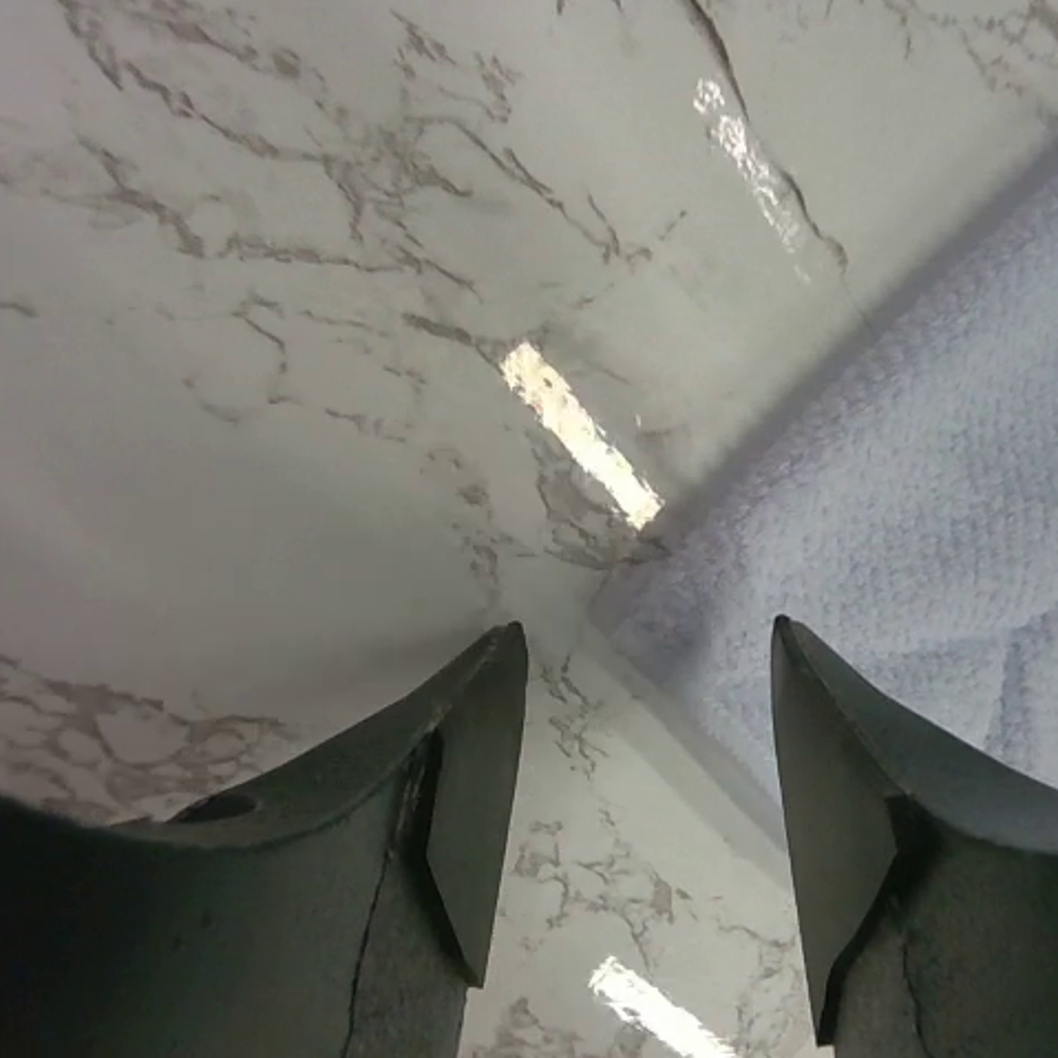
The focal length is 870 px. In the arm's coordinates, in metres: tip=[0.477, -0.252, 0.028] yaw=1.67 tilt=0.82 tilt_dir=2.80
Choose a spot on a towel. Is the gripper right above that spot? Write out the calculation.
Towel: at (1054, 511)
Going straight down, the gripper lands at: (612, 620)
Gap right in the image: about 0.105 m
Gap up in the image: about 0.016 m
Image right, in the arm's axes = (cos(yaw), sin(yaw)) = (cos(1.67), sin(1.67)) = (-0.099, 0.995)
Image up, in the arm's axes = (-sin(yaw), cos(yaw)) = (-0.995, -0.099)
Move = gap right * image right + gap up * image up = 0.105 * (-0.099, 0.995) + 0.016 * (-0.995, -0.099) = (-0.026, 0.103) m
New position = tip + move = (0.477, -0.252) + (-0.026, 0.103) = (0.451, -0.149) m
Distance to move = sqrt((-0.026)^2 + 0.103^2) = 0.106 m
Lined up (within 0.02 m)? 0.106 >= 0.02, so no
